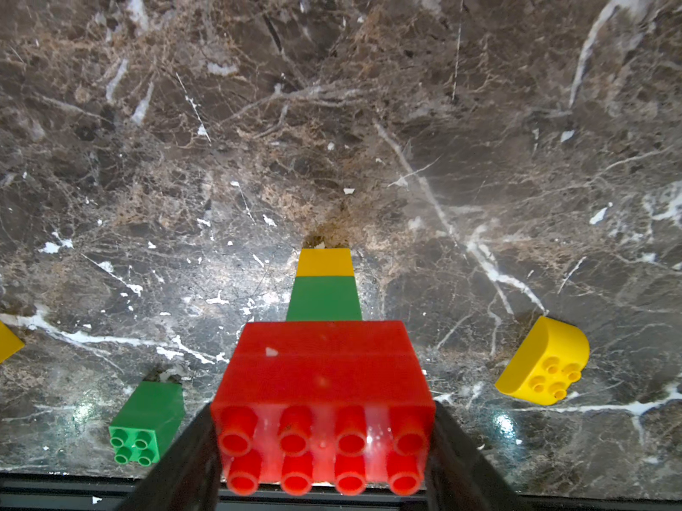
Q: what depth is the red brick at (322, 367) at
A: 9.3 cm.
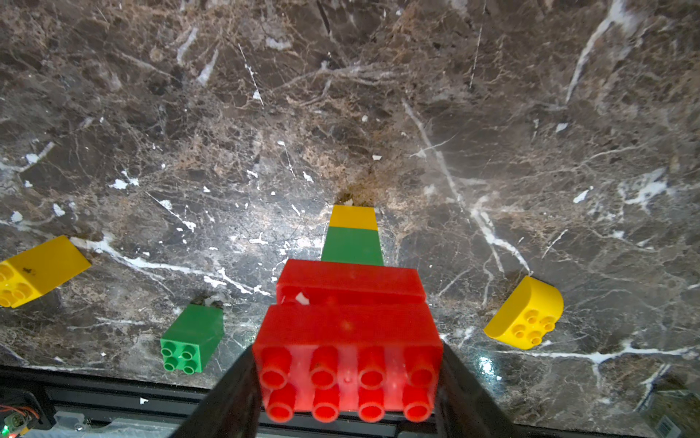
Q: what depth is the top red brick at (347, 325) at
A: 8.6 cm.
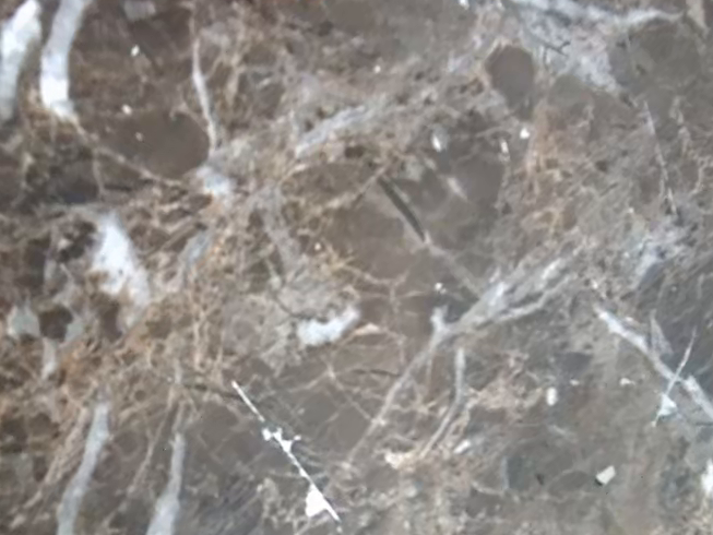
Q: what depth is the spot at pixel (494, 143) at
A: 19.2 cm.
